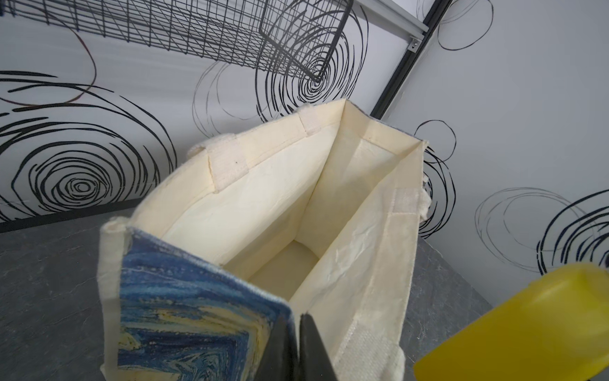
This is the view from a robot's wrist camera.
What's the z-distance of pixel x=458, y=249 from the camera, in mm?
Approximately 708 millimetres.

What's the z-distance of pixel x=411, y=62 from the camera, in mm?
Approximately 705 millimetres.

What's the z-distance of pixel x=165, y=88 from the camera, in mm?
Approximately 371 millimetres.

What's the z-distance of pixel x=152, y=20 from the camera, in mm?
Approximately 302 millimetres.

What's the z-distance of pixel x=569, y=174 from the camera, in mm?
Approximately 536 millimetres.

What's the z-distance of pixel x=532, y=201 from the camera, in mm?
Approximately 584 millimetres.

